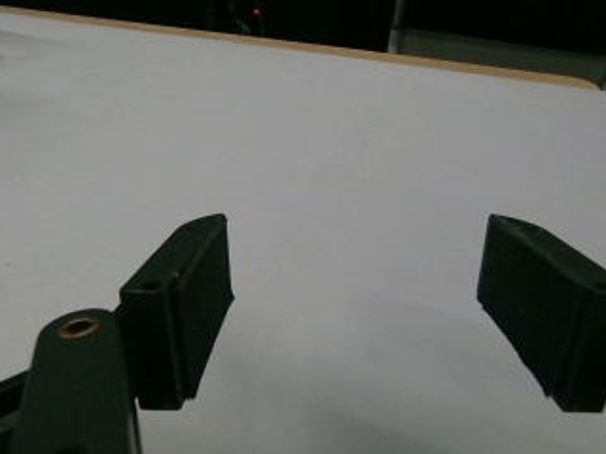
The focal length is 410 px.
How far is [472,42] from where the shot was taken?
1.005m

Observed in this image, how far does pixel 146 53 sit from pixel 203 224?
1.120 feet

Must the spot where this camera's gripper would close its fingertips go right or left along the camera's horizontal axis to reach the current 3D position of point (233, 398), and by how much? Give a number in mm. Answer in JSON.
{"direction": "left", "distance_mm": 35}

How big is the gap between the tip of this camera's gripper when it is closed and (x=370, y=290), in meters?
0.056

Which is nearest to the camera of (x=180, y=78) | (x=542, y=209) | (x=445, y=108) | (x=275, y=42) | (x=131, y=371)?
(x=131, y=371)

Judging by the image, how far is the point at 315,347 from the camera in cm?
14.4

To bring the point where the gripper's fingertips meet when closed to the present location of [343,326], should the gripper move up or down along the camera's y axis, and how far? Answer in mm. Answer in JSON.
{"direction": "down", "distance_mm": 30}

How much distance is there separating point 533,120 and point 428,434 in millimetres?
246

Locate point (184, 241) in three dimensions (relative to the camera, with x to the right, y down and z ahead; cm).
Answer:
(-2.4, 0.3, 8.6)

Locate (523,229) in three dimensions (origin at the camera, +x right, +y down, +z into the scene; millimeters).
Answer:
(48, 1, 88)

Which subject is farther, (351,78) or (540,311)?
(351,78)

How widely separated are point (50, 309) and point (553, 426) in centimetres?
17.7

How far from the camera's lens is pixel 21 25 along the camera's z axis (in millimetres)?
436

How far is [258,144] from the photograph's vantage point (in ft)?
0.822

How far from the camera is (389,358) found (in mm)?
140

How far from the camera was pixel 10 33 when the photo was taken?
0.416m

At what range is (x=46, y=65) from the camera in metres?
0.351

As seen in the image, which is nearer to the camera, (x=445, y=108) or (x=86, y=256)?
(x=86, y=256)

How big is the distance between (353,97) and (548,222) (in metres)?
0.167

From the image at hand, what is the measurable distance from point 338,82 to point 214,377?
0.857 feet

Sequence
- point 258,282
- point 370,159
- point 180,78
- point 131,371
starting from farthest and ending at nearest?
point 180,78
point 370,159
point 258,282
point 131,371

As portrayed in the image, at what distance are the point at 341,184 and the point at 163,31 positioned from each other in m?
0.373

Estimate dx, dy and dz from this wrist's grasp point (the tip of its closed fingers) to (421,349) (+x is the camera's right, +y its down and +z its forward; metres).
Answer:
(0.028, 0.036, 0.031)

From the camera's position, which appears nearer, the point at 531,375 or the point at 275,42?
the point at 531,375

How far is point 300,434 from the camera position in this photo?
0.121 meters

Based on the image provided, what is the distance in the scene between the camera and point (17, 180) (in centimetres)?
22.1

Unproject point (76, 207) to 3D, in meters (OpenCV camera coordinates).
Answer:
(-0.110, -0.010, 0.203)
